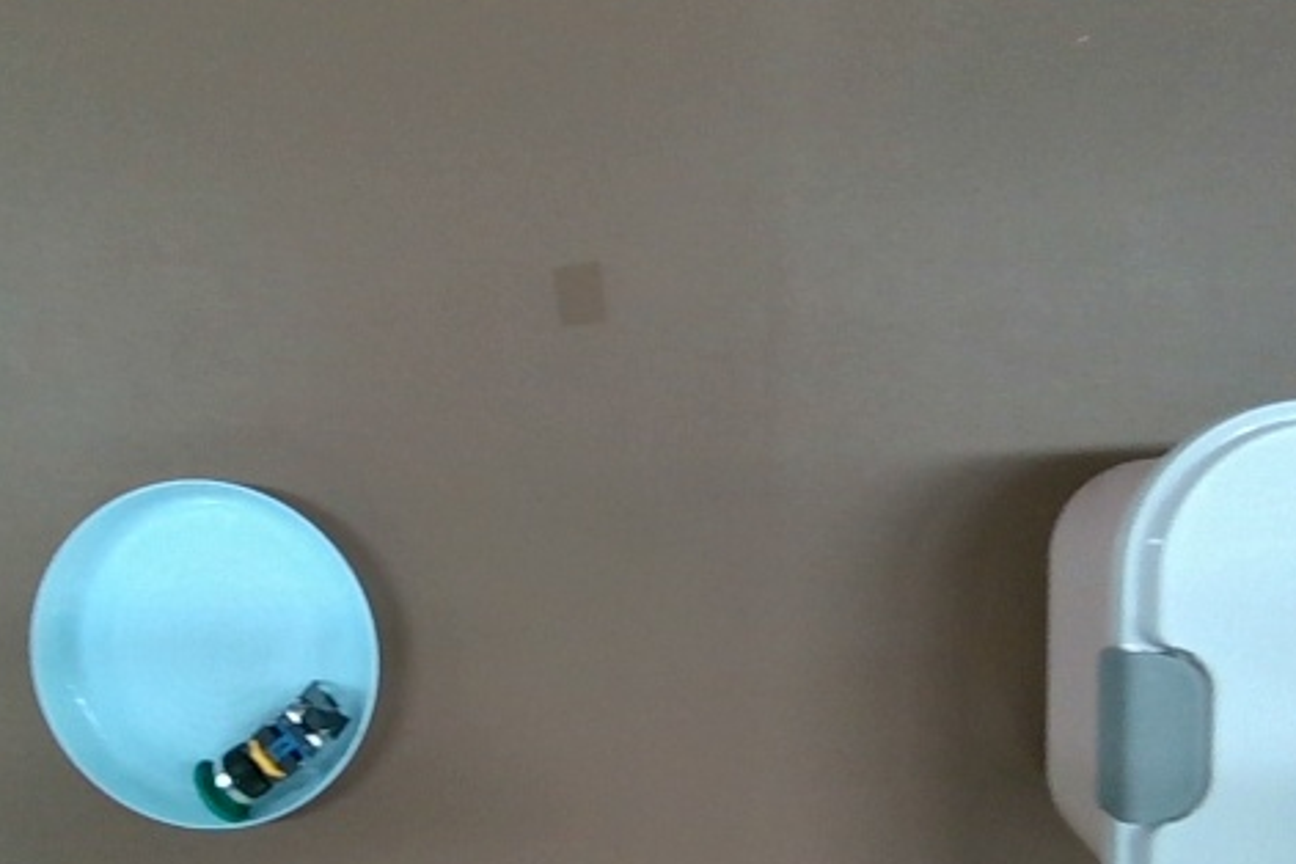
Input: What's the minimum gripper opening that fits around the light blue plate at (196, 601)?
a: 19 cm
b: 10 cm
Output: a
